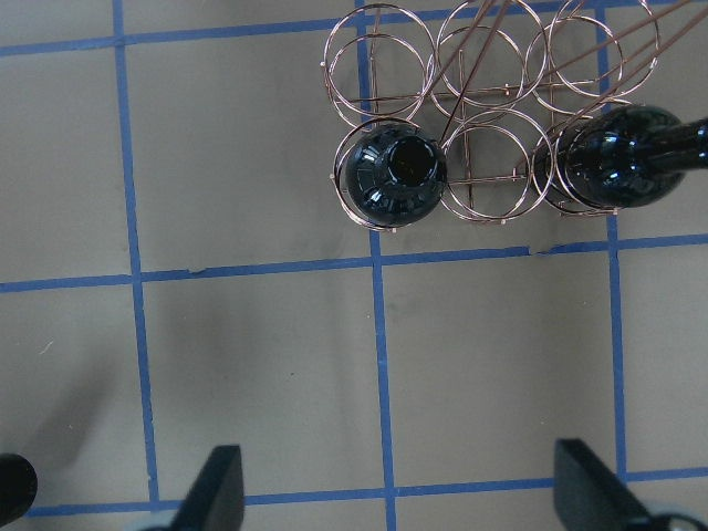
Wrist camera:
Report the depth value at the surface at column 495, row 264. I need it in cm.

roughly 51.8 cm

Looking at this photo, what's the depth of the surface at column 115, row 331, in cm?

roughly 52.7 cm

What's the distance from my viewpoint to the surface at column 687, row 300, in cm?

roughly 51.6 cm

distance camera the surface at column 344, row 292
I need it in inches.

roughly 20.5 in

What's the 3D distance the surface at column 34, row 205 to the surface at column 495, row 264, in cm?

roughly 47.4 cm

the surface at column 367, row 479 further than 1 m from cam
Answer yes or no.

no

